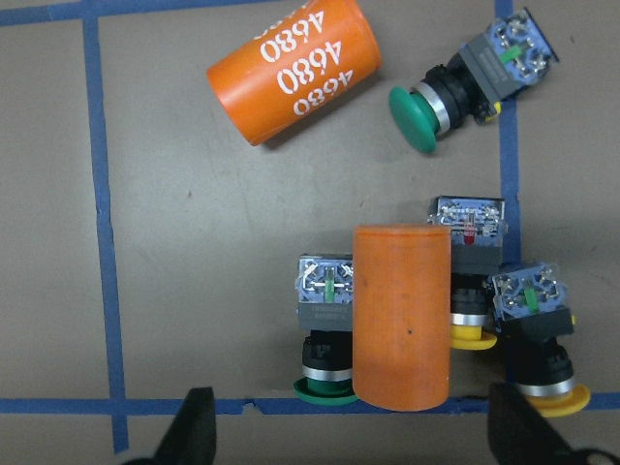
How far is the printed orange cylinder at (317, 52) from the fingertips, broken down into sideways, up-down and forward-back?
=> left 1.1 centimetres; up 13.7 centimetres; forward 6.9 centimetres
